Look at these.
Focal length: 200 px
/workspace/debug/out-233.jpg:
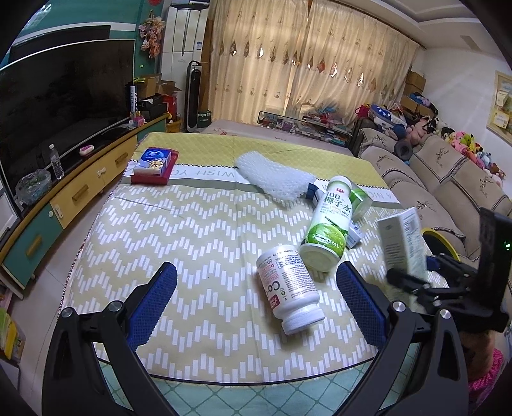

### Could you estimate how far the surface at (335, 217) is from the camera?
9 inches or so.

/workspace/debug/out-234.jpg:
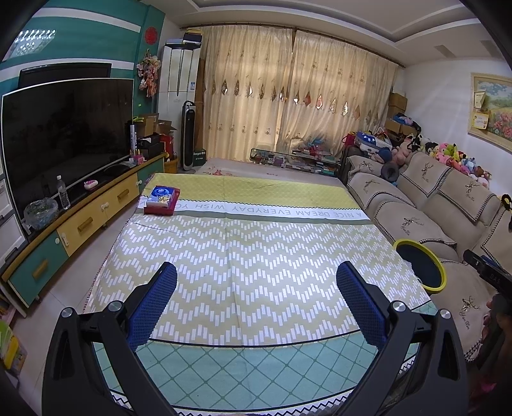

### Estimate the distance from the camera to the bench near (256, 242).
Somewhere near 14 inches.

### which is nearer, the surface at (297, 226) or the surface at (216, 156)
The surface at (297, 226) is the nearer one.

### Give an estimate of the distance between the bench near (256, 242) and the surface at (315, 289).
It comes to 5 inches.

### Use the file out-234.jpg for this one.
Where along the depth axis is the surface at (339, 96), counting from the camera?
I'd say 92 inches.

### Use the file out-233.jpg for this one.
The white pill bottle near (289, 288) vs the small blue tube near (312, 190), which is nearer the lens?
The white pill bottle is closer to the camera.

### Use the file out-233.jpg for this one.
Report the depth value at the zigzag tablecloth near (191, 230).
10 inches or so.

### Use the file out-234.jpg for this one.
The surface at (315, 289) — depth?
Close to 11 inches.

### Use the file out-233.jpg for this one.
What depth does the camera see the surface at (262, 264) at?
Depth: 8 inches.

